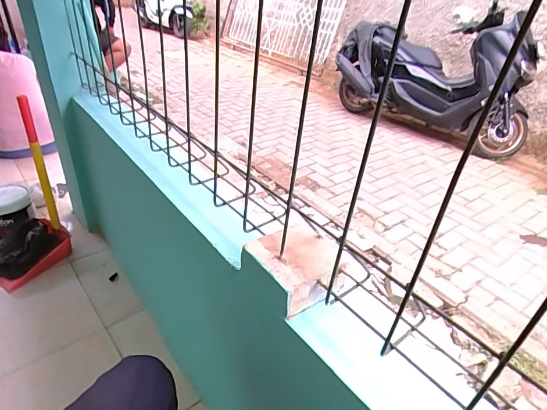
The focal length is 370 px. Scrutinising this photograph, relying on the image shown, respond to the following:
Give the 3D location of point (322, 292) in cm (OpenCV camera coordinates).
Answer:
(7.5, 13.5, 56.6)

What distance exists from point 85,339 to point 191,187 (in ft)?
2.355

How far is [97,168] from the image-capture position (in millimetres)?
1231

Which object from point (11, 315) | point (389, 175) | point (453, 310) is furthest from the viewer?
point (389, 175)

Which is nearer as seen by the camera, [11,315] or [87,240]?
[11,315]

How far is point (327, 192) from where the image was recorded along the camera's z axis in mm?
2406

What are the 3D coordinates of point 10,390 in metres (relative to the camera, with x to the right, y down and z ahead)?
(-0.722, 0.510, 0.992)

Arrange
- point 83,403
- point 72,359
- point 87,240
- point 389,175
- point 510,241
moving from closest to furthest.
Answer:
point 83,403
point 72,359
point 87,240
point 510,241
point 389,175

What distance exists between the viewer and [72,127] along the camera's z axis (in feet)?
4.051

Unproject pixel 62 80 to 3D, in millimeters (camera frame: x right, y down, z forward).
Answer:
(-691, -408, 1188)

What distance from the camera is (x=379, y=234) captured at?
208.0cm

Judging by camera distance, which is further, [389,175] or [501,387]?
[389,175]

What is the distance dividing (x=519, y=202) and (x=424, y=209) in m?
0.650

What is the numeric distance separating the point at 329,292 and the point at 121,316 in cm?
96.9

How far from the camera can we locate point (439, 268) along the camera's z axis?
6.071ft

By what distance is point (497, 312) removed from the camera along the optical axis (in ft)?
5.494

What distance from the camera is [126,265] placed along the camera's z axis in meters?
1.359

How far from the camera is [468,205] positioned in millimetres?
2338

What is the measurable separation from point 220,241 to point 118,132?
0.559m

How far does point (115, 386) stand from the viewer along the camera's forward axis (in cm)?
57.0

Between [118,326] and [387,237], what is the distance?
147.0 cm

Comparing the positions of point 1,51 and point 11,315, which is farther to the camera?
point 1,51

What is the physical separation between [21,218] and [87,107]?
56.0 centimetres
